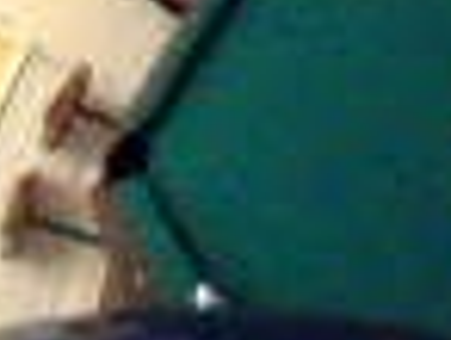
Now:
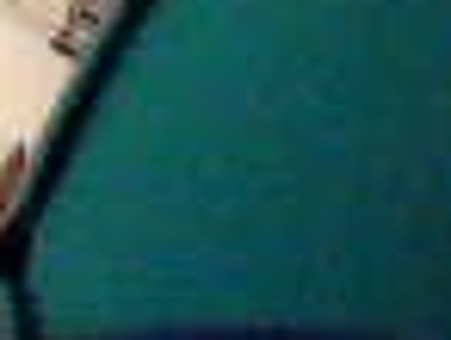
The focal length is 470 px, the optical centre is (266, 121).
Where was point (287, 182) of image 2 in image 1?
[406, 112]
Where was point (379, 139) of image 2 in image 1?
out of view
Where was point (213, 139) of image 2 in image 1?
[343, 78]
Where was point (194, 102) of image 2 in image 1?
[323, 49]
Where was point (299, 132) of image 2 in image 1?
[414, 81]
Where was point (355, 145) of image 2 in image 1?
out of view
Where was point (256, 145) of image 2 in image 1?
[380, 86]
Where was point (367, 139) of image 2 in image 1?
out of view
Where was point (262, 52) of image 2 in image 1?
[382, 20]
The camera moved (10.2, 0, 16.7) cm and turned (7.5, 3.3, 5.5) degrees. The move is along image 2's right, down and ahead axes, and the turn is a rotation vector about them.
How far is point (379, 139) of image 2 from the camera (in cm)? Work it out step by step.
In image 1: out of view, so can't triangulate
Depth by eye ≈ 26.1 cm
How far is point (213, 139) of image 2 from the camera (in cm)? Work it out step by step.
In image 1: (343, 78)
Lens distortion: small
Corrected for the turn = (343, 78) rotated by (-7.5, -3.3, -5.5) degrees = (314, 134)
Parallax in x = 314 − 213 = 101 px
Pixels from centre = 314 − 266 = 48 px
Depth = (focal length × move right − pixels from centre × move ahead) / parallax = (470 × 10.2 − 48 × 16.7) / 101 = (4794 − 801.6) / 101 = 3992.4 / 101 = 39.5 cm
